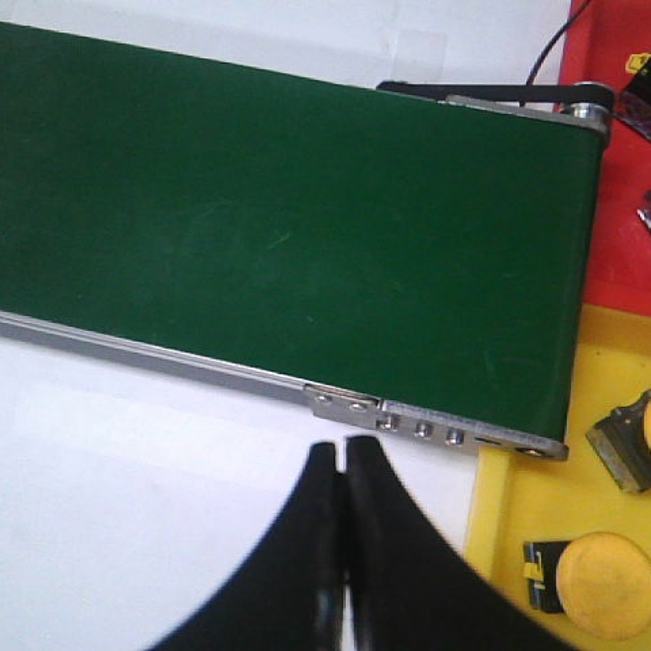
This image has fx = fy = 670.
From the fingertips, how far forward (along the gripper axis) is the yellow button at pixel <606, 577>, in m? Answer: Roughly 0.105 meters.
Can you tell how far the long green conveyor belt is from the camera, in m? Answer: Roughly 0.308 meters.
Left or right of the claw is the yellow button at pixel <606, 577>? Answer: Right.
The long green conveyor belt sideways from the fingers: how far, in m? Answer: 0.020 meters to the left.
In the wrist image, what vertical offset does the yellow button at pixel <606, 577> have from the end effector's pointing axis, in m? Answer: 0.112 meters down.
